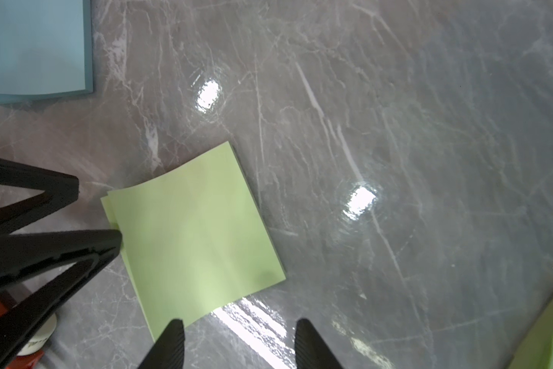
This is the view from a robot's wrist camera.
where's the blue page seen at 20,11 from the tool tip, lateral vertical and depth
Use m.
0.142 m left, 0.108 m up, 0.128 m forward
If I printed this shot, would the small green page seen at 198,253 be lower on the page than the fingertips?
No
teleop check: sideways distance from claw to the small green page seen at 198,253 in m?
0.025 m left
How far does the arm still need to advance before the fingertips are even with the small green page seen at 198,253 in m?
About 0.054 m
